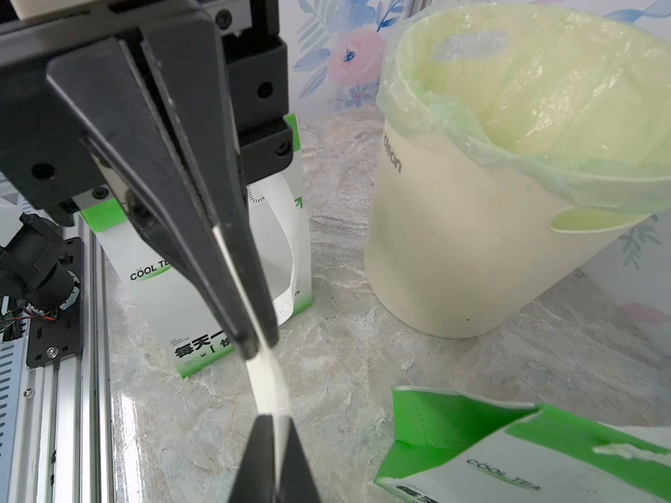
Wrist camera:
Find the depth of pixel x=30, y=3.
Around 8.2 centimetres.
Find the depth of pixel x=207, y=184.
Around 7.5 centimetres.
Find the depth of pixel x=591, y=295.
Around 57.8 centimetres.
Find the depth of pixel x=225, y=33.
Around 10.7 centimetres.
